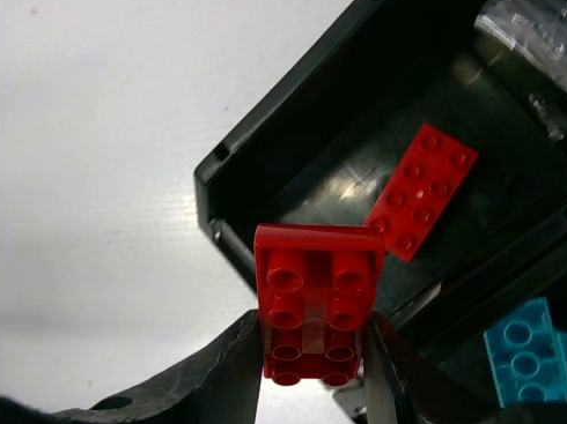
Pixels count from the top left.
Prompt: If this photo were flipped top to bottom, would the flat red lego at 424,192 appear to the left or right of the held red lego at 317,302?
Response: right

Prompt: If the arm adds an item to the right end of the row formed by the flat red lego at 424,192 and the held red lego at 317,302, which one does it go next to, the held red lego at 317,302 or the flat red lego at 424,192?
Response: the flat red lego

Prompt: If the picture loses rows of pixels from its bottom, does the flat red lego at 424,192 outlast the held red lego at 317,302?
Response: yes

